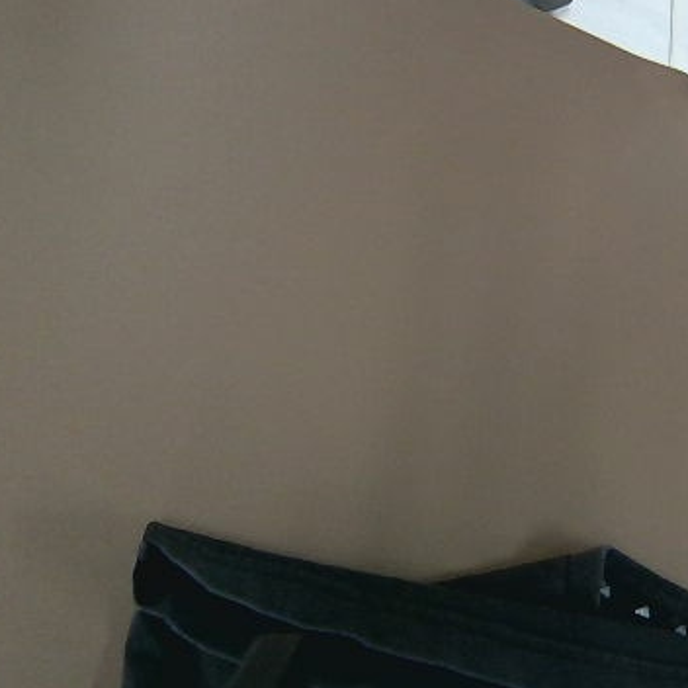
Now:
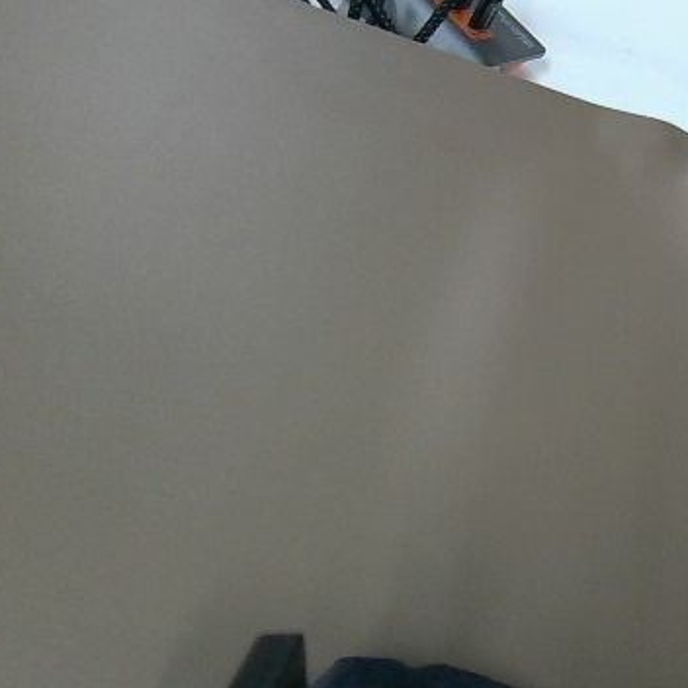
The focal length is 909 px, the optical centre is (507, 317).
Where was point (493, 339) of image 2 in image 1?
[593, 227]
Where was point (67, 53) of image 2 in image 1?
[298, 6]
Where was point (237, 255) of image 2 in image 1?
[437, 165]
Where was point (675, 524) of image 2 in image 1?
out of view
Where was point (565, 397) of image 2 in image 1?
[638, 267]
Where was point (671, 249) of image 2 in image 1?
out of view
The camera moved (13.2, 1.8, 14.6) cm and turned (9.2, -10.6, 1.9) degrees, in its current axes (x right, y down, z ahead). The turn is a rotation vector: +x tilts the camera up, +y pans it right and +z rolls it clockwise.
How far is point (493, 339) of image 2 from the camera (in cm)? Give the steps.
Same point in image 1: (593, 227)
Lens distortion: small
Corrected for the turn = (593, 227) rotated by (-9.2, 10.6, -1.9) degrees = (767, 367)
Shift in x = 767 − 493 = 274 px
Pixels from centre = 767 − 507 = 260 px
Depth = (focal length × move right − pixels from centre × move ahead) / shift = (909 × 13.2 − 260 × 14.6) / 274 = (11998.8 − 3796) / 274 = 8202.8 / 274 = 29.9 cm
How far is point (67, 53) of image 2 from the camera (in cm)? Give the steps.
Same point in image 1: (298, 6)
Lens distortion: small
Corrected for the turn = (298, 6) rotated by (-9.2, 10.6, -1.9) degrees = (468, 172)
Shift in x = 468 − 67 = 401 px
Pixels from centre = 468 − 507 = -39 px
Depth = (focal length × move right − pixels from centre × move ahead) / shift = (909 × 13.2 − (-39) × 14.6) / 401 = (11998.8 − (-569.4)) / 401 = 12568.2 / 401 = 31.3 cm
